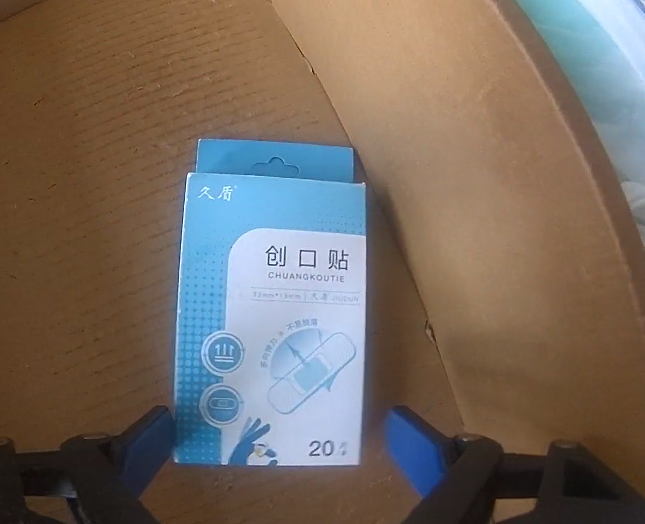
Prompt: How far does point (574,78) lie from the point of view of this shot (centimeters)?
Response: 13.4 cm or so.

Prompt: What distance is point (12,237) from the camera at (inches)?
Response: The camera is 6.4 in from point (12,237).

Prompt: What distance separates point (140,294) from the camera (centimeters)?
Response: 17.0 cm or so.

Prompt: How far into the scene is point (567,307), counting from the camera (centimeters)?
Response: It's 10.7 cm away.

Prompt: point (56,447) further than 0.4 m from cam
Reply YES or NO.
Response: NO

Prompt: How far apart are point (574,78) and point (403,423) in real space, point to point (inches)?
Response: Looks like 5.3 in.

